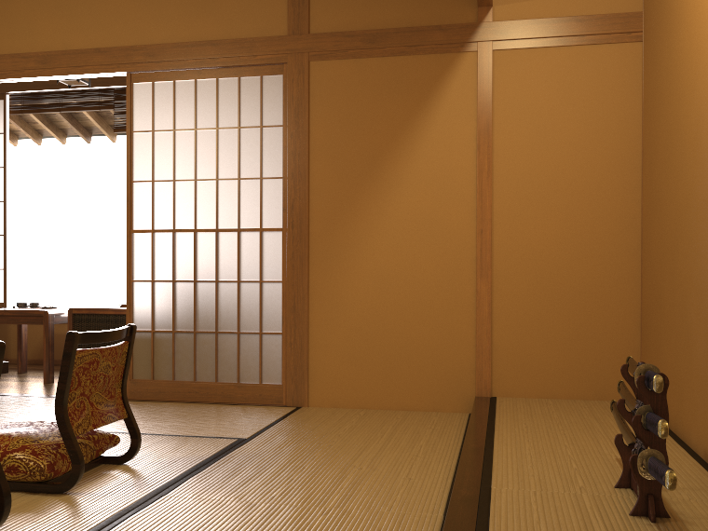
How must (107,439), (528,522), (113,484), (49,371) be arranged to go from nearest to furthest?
1. (528,522)
2. (113,484)
3. (107,439)
4. (49,371)

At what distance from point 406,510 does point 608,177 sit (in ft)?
8.02

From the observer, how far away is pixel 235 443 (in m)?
3.56

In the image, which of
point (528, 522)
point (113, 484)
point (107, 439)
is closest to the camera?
point (528, 522)

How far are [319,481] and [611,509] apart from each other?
1.05 meters

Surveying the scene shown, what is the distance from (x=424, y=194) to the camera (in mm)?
4519

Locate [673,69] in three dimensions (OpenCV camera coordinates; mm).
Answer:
(1335, -821, 3564)

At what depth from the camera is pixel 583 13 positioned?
14.4ft

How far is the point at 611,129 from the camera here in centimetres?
435

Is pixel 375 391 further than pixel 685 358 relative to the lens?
Yes

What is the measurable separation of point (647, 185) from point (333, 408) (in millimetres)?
2000

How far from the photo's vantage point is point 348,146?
15.1 ft

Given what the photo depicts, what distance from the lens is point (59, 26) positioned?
492 centimetres

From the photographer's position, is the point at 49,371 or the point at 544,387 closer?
the point at 544,387

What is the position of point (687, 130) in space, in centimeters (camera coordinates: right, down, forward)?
(128, -52, 327)

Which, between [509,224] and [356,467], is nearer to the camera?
[356,467]

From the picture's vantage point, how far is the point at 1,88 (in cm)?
683

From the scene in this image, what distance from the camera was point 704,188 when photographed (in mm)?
2987

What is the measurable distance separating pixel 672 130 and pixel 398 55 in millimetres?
1581

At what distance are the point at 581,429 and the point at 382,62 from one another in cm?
224

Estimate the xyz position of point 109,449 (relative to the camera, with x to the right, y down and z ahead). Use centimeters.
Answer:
(-103, 77, 341)

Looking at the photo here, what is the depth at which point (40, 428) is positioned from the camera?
3.00 metres

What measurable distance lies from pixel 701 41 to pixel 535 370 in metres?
1.93
